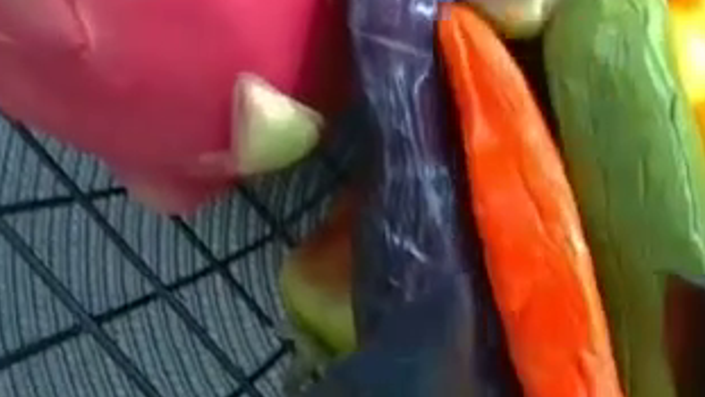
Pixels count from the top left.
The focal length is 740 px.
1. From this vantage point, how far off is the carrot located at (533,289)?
approx. 5.4 inches
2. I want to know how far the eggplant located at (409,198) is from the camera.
approx. 5.6 inches
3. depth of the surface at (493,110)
approx. 5.4 inches
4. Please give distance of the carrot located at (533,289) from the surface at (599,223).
approx. 0.7 inches
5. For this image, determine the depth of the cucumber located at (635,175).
approx. 5.3 inches
